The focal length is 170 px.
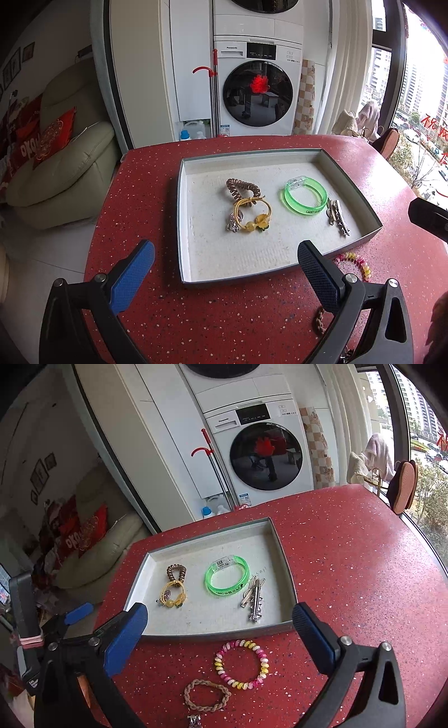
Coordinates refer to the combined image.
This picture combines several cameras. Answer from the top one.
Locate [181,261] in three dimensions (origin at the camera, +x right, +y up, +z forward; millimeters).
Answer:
(-47, -75, 169)

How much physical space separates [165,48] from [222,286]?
1.062 m

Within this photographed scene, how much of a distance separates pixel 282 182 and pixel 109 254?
0.313m

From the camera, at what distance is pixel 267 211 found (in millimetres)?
252

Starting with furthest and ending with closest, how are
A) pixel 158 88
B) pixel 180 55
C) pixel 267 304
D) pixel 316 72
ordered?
pixel 316 72 > pixel 180 55 > pixel 158 88 > pixel 267 304

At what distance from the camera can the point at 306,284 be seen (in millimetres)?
174

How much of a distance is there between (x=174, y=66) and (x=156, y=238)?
1099mm

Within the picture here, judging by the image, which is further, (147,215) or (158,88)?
(158,88)

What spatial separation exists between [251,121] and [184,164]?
1.026 meters

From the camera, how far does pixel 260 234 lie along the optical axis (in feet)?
0.740

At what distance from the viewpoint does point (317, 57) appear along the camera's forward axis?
0.940 meters

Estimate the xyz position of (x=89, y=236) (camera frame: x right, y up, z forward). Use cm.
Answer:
(-84.6, -28.1, 80.1)

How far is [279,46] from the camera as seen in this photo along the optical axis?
784mm

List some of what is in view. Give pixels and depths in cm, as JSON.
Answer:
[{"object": "white washing machine", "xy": [257, 92], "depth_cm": 102.4}]

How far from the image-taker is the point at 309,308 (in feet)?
0.496

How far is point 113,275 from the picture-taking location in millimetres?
65

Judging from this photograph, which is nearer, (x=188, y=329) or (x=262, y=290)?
(x=188, y=329)

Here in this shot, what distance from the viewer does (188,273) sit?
0.604ft
